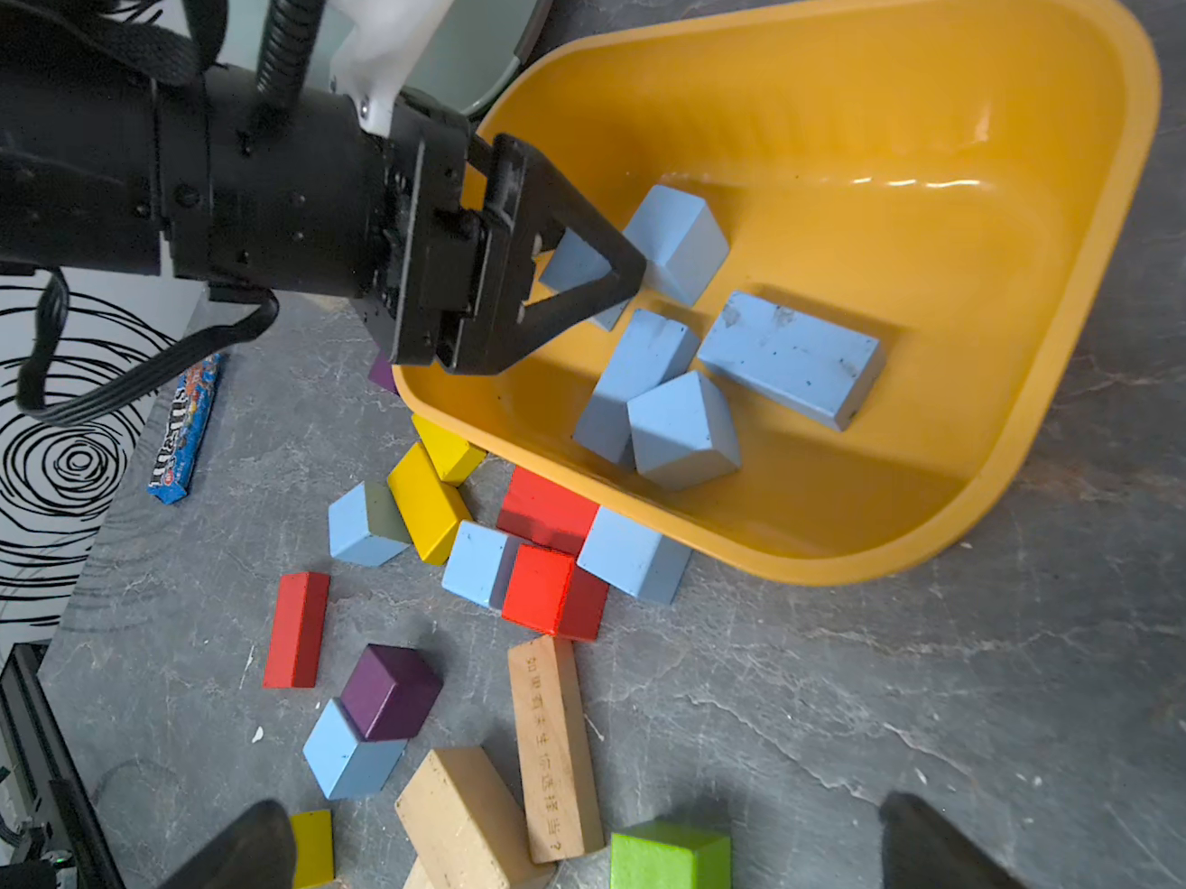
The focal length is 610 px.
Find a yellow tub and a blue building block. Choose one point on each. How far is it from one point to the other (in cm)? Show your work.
Yellow tub: at (906, 139), depth: about 21.3 cm
Blue building block: at (804, 361), depth: about 21.3 cm
Difference across the image: about 8.1 cm
Depth difference = 21.3 - 21.3 = 0.0 cm
Distance = sqrt(difference across the image^2 + depth difference^2) = sqrt(8.1^2 + 0.0^2) = 8.1 cm
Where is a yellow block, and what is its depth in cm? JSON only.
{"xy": [431, 508], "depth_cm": 30.8}
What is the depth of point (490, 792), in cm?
24.5
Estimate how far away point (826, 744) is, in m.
0.195
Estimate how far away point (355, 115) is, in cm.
18.1
